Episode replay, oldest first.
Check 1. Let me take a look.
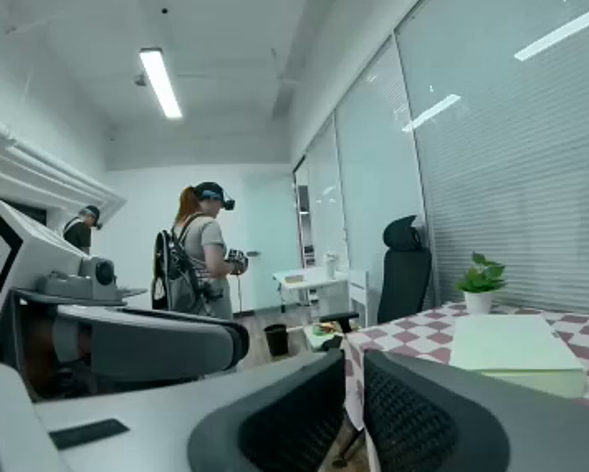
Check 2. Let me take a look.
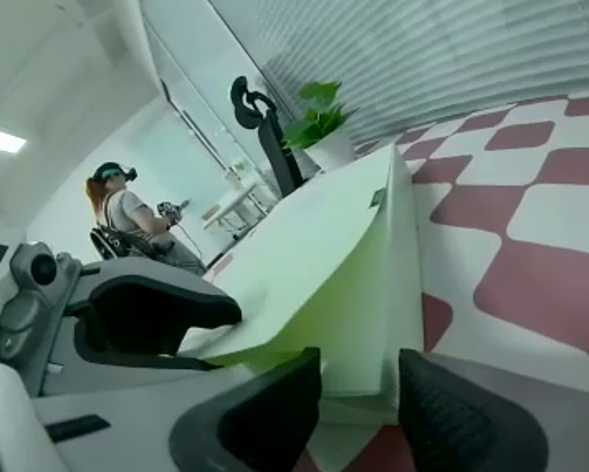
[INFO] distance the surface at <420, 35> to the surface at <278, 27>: 47.1 cm
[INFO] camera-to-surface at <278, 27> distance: 62.7 cm
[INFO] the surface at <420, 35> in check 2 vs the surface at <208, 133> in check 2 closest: the surface at <420, 35> in check 2
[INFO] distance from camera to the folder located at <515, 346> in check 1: 36.2 cm
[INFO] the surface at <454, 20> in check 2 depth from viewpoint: 27.8 cm
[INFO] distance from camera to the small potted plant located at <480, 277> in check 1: 69.0 cm
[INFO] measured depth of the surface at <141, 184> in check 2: 346.2 cm
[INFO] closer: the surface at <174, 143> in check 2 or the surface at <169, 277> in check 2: the surface at <169, 277> in check 2
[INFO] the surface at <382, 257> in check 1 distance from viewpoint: 167.3 cm
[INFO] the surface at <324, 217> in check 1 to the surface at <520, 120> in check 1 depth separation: 219.0 cm
